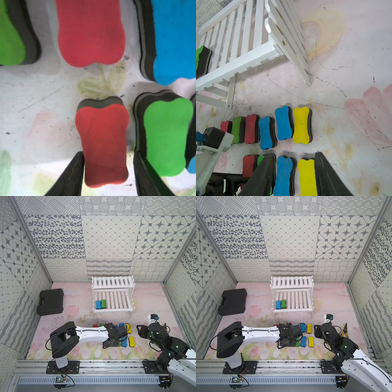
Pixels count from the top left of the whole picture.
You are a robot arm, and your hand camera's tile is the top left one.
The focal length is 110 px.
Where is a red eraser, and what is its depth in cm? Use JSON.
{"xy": [103, 140], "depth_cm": 8.3}
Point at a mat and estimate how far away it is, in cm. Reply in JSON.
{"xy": [22, 101], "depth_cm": 8.6}
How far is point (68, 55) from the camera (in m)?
0.063
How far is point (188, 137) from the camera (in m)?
0.103
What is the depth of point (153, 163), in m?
0.094
